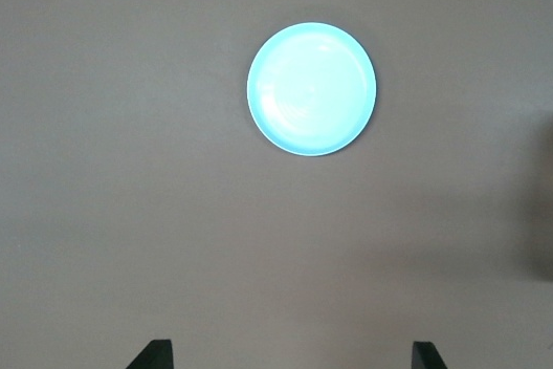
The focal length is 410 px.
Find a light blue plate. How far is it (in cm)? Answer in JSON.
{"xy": [310, 83], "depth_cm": 59.2}
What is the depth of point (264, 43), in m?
0.575
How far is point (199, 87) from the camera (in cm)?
60.8
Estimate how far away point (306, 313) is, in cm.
65.8
